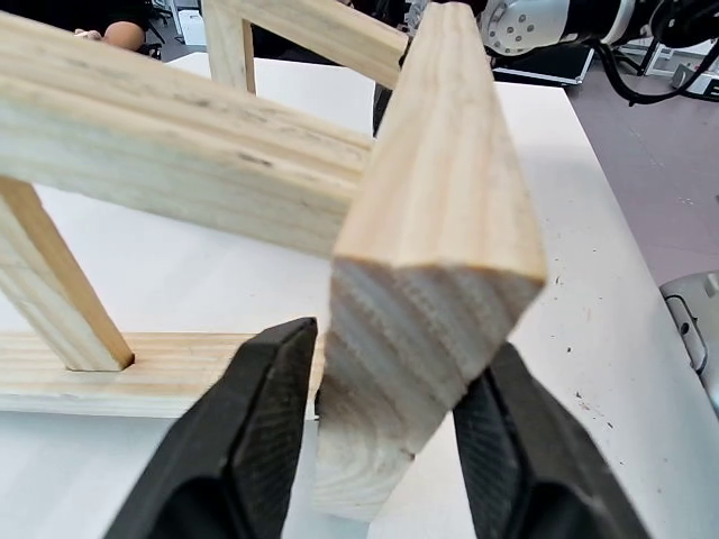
Which has more distance from the camera: pixel (621, 396) or pixel (140, 202)? Format: JSON
Answer:
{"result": "pixel (621, 396)"}
How much distance separates the camera from pixel (258, 144)? Answer in mm. Format: JSON
Answer:
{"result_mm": 68}
Work out how far pixel (53, 52) is from the camera's viewpoint. Answer in mm. Format: JSON
Answer:
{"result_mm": 73}
Can you measure pixel (258, 144) to pixel (57, 336)? Answer in mm. Format: JSON
Answer:
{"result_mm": 124}
Which is at a greater distance from the camera, pixel (383, 158) or pixel (57, 336)? Format: JSON
Answer:
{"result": "pixel (57, 336)"}
what is distance of pixel (591, 262) to the camera
Answer in mm. Format: JSON
Answer:
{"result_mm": 261}
I'm wondering how far pixel (591, 262) is from pixel (621, 396). Answer in mm. Format: JSON
Answer:
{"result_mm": 117}
